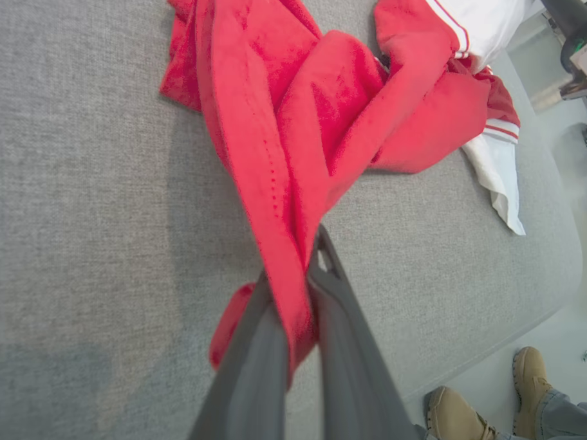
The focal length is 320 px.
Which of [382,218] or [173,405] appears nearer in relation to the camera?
[173,405]

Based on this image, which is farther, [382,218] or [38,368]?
[382,218]

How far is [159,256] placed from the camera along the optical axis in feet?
0.408

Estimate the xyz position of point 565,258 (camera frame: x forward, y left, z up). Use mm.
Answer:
(411, -364, -52)

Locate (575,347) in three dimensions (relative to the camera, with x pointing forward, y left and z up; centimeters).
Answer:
(124.3, -115.0, -52.3)

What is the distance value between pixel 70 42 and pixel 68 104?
0.028 m

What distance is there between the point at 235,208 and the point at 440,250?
6.45 inches

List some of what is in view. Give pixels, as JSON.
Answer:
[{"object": "red cloth", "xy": [294, 186]}]

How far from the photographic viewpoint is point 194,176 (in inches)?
5.39

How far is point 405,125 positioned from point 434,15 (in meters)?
0.107

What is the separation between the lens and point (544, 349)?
1.095 meters

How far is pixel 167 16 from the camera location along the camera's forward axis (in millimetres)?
147

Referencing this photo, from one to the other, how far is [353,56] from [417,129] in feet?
0.231

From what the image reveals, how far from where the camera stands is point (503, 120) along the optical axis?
0.315 metres

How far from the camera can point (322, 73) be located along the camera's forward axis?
0.479ft

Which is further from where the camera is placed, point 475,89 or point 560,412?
point 560,412

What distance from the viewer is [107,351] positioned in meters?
0.111

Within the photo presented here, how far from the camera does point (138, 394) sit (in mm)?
116
